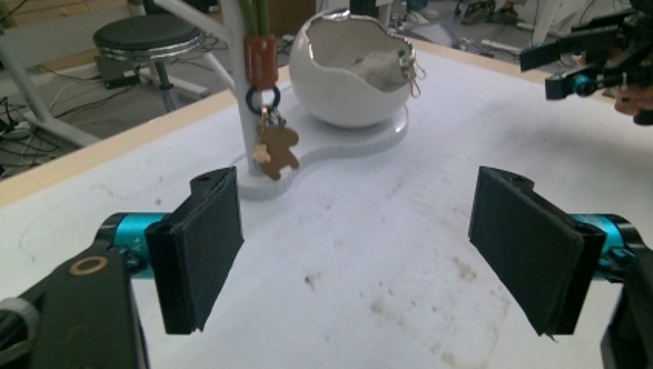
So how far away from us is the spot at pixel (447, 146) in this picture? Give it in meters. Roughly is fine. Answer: 0.37 m from the camera.
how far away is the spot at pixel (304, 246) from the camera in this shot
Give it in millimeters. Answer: Looks like 261 mm.
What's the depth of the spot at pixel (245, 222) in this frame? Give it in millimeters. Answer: 279 mm.
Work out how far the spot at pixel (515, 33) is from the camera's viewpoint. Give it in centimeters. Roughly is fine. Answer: I'd say 273 cm.
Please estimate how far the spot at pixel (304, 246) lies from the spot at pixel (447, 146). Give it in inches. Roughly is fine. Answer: I get 8 in.
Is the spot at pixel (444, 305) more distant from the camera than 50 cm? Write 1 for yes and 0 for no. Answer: 0
